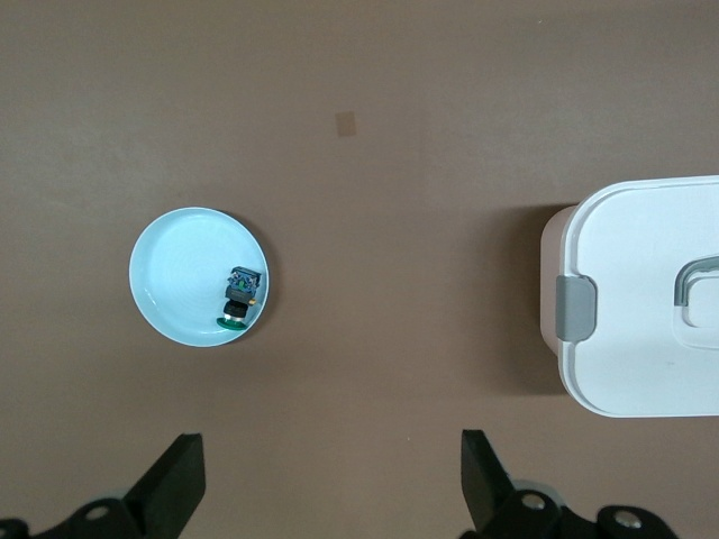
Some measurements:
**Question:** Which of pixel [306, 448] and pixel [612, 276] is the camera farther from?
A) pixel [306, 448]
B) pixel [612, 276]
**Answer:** A

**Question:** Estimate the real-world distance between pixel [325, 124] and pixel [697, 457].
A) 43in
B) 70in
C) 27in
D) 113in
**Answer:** C

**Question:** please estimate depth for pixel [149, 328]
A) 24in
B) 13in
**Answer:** A

